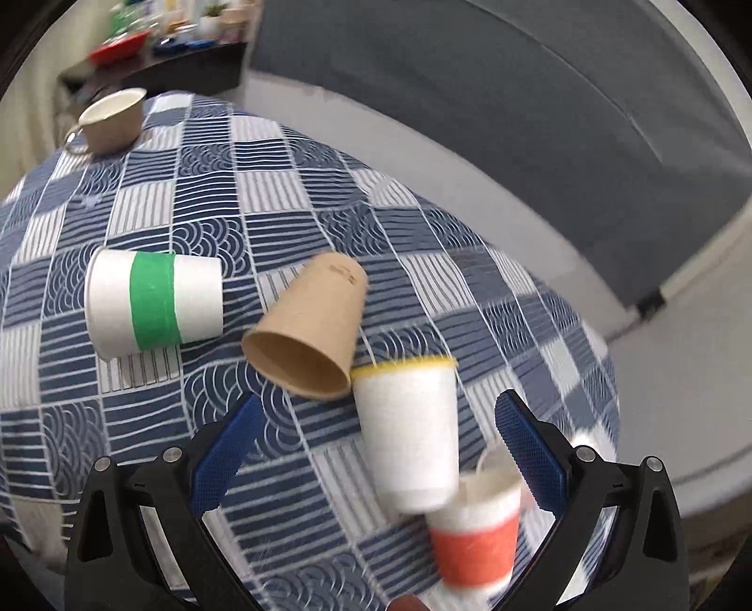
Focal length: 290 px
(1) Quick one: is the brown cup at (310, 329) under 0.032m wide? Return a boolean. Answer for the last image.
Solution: False
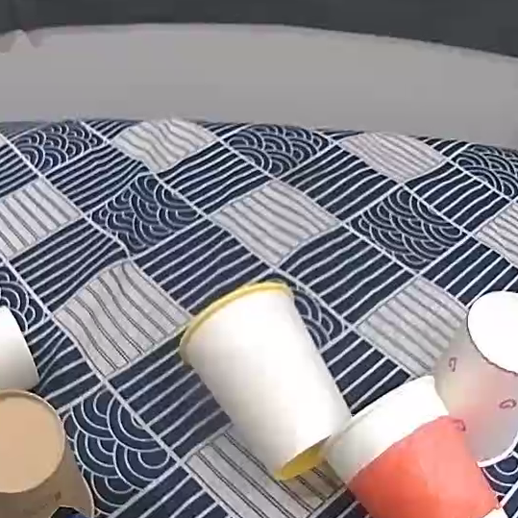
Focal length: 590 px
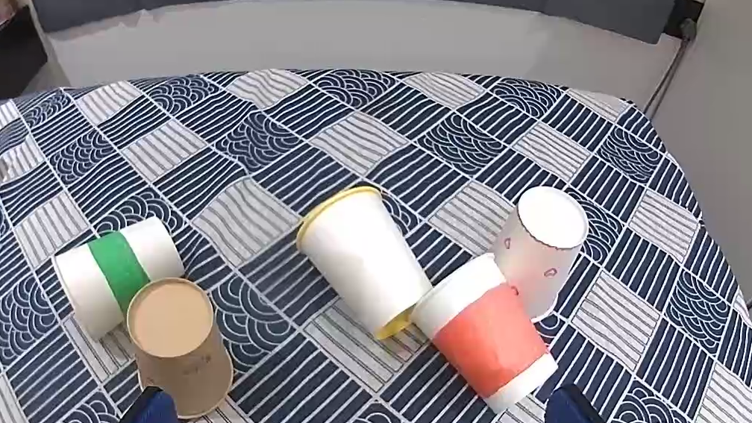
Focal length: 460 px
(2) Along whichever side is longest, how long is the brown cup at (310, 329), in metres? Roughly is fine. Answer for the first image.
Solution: 0.10
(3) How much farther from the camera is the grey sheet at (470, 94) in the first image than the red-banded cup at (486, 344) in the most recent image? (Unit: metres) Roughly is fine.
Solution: 0.12
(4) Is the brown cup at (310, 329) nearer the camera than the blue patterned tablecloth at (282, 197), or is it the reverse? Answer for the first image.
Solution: brown cup
